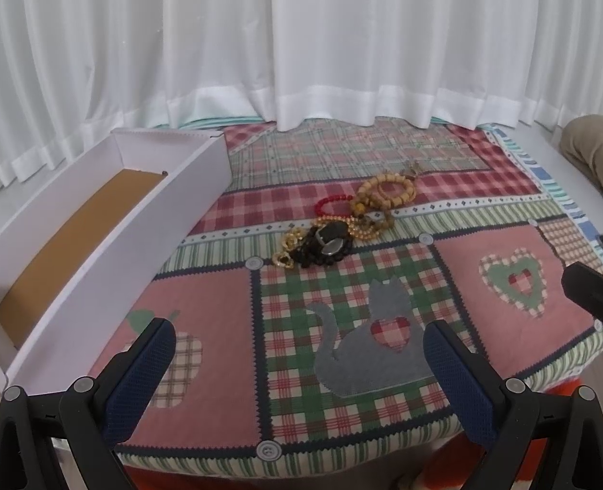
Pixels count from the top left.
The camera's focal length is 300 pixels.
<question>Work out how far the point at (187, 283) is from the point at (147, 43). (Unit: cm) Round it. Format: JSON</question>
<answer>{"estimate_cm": 60}</answer>
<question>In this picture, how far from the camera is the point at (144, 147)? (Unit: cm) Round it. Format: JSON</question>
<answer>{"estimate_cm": 51}</answer>
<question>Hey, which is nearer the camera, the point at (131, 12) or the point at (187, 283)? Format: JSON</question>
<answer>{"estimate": "point at (187, 283)"}</answer>
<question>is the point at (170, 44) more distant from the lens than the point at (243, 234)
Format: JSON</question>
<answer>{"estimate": true}</answer>
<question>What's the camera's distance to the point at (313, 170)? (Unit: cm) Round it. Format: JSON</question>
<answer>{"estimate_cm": 53}</answer>
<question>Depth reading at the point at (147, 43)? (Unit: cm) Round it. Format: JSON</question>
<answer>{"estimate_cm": 52}</answer>
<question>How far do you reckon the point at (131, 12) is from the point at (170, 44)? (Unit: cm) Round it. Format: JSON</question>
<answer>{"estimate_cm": 14}</answer>
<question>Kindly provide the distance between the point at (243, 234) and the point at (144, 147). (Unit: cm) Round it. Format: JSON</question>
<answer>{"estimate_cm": 31}</answer>
